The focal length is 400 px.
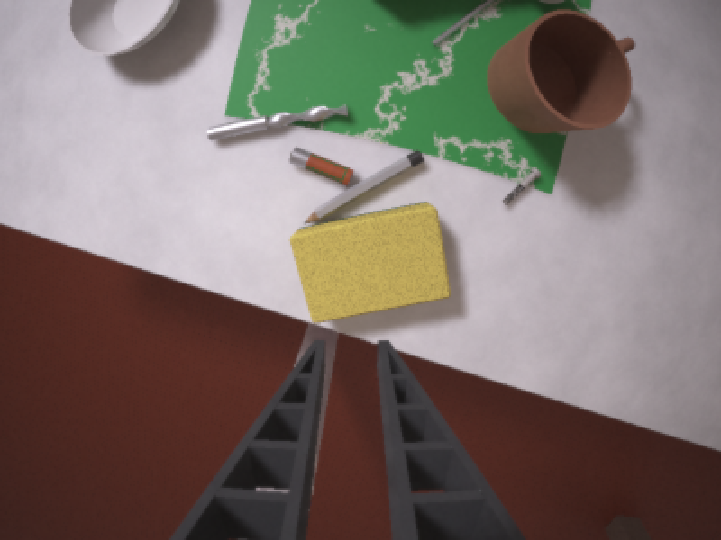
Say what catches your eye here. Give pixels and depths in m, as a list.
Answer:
- mug [563,74]: 0.286 m
- pencil [366,186]: 0.311 m
- bolt [523,184]: 0.309 m
- battery [321,166]: 0.304 m
- sponge [372,261]: 0.300 m

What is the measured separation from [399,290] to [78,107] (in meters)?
0.346

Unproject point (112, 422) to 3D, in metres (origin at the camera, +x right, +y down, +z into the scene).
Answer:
(-1.030, 0.602, 1.352)

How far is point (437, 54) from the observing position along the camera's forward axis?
29.0 centimetres

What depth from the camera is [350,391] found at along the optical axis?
1281 millimetres

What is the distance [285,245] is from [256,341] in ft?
3.190

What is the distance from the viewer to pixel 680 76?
0.919ft

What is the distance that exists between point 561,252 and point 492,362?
0.122 metres

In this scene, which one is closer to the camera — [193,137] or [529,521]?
[193,137]

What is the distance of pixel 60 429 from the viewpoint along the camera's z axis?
1382 millimetres

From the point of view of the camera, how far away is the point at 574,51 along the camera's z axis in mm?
258

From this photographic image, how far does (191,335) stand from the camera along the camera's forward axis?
4.059 ft

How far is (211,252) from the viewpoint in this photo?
1.109ft

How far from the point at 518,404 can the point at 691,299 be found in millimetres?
1064

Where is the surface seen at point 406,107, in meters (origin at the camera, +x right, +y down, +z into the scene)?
(0.037, -0.131, 0.303)

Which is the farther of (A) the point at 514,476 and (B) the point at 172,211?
(A) the point at 514,476

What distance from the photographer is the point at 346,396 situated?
128.7cm

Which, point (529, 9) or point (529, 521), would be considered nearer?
point (529, 9)
